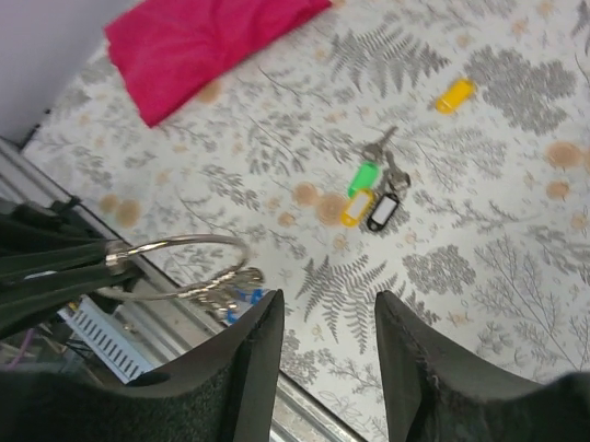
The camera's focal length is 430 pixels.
The axial distance from the jaws to the black tag located at (x=388, y=202) is 26.2 centimetres.
The left-right offset of the green tag located at (x=368, y=172) with respect to the end effector is 4.1 centimetres to the right.
With respect to the gripper tips, the lateral displacement of the black tag located at (x=388, y=202) is 6.2 centimetres to the right.
Measured from the fingertips, the yellow tag located at (x=356, y=208) is 34.4 centimetres away.
